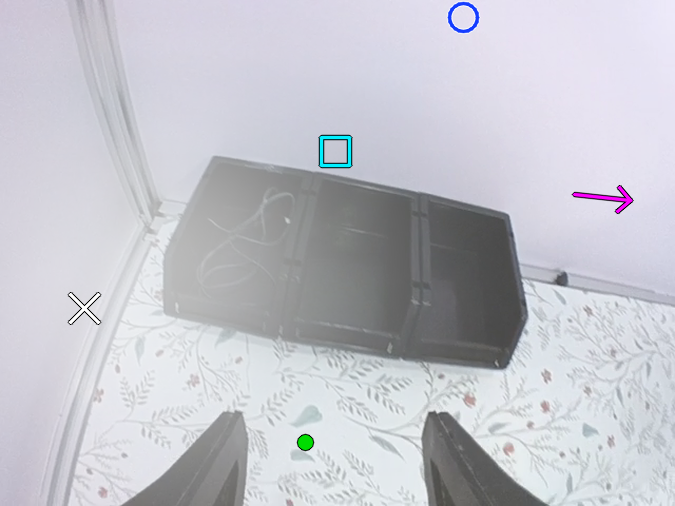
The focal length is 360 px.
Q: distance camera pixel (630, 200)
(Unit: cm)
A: 35.4
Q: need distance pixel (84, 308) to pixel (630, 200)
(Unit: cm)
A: 68.5
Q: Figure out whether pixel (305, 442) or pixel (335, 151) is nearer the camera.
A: pixel (305, 442)
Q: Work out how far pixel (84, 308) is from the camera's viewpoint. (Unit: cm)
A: 34.5
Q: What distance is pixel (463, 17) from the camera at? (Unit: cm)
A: 24.0
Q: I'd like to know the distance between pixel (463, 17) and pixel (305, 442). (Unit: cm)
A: 40.0
